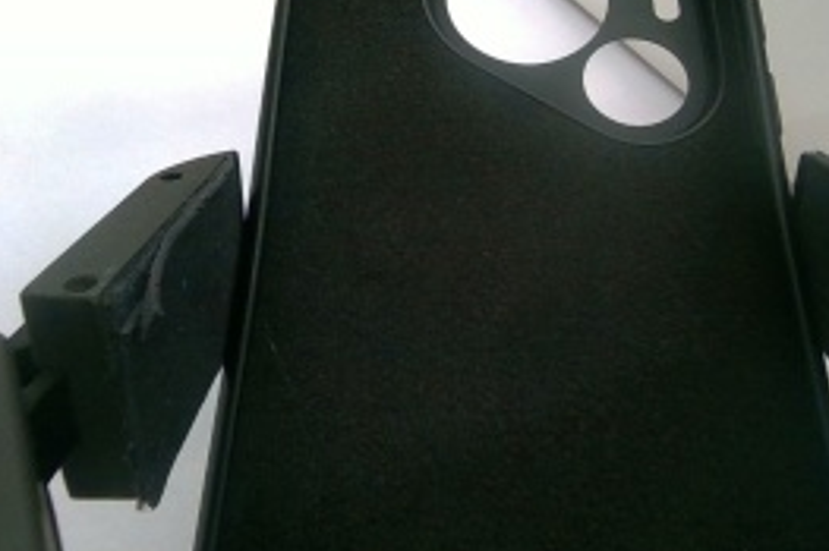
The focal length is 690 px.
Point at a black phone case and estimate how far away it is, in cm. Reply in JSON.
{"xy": [524, 385], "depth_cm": 8.2}
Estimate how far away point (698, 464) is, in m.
0.078
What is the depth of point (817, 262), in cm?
8.6
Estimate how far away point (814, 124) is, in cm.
27.9
